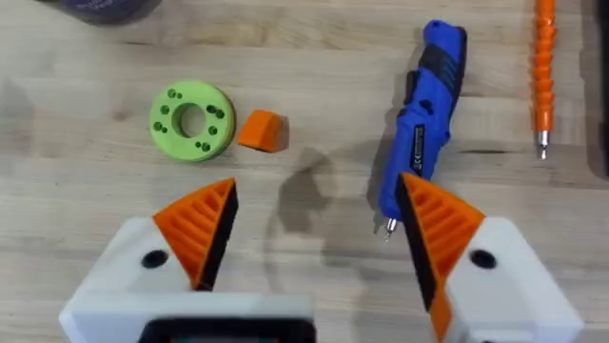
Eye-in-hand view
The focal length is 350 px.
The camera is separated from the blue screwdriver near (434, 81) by 339 mm.
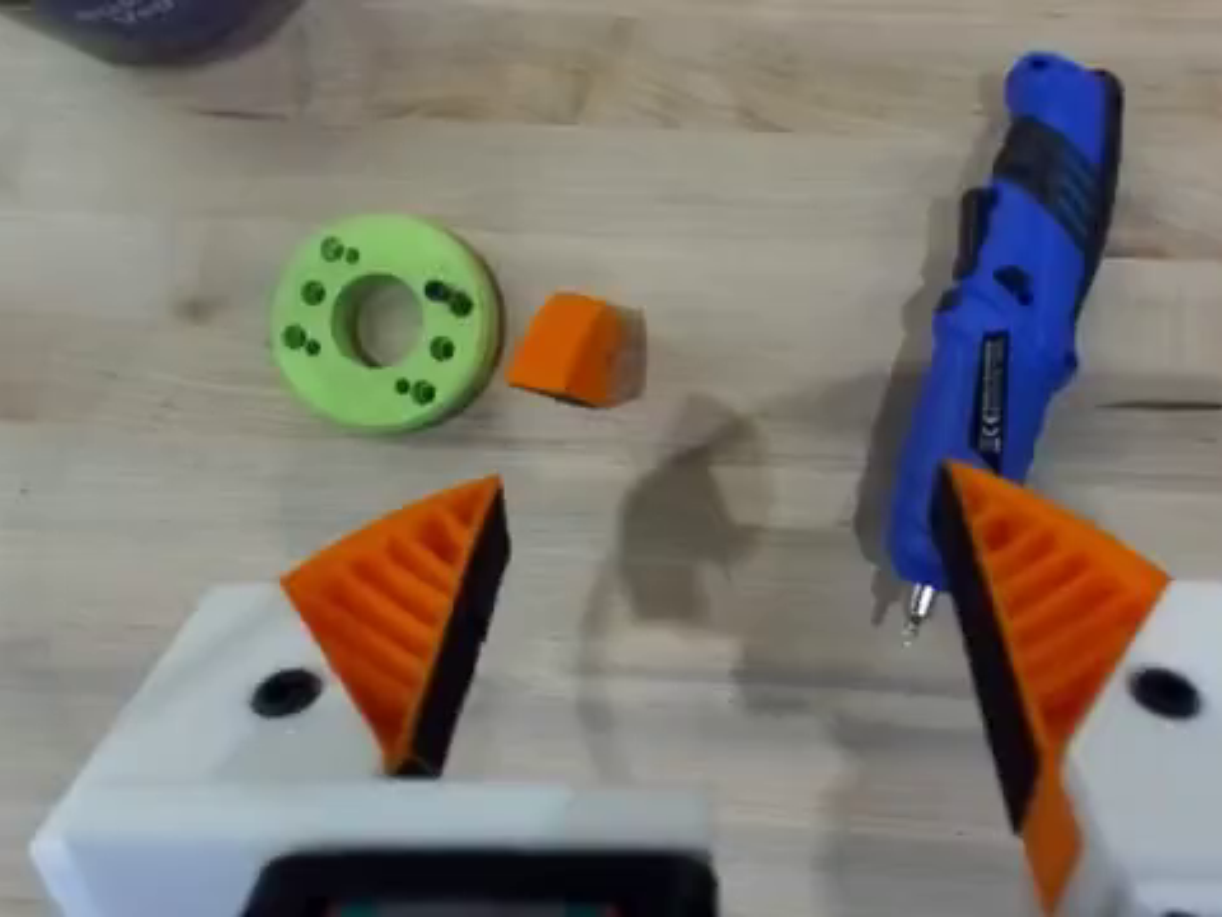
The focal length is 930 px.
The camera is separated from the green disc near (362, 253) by 373 mm.
